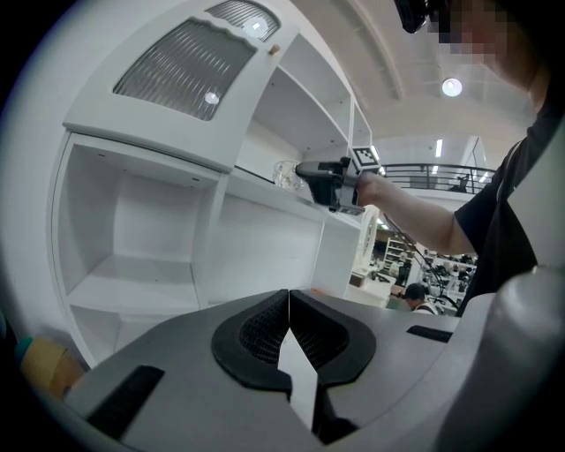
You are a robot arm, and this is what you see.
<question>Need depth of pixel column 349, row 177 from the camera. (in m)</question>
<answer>0.253 metres</answer>
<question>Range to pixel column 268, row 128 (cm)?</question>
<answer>47.8 centimetres</answer>
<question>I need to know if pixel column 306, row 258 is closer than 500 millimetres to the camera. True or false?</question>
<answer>False</answer>
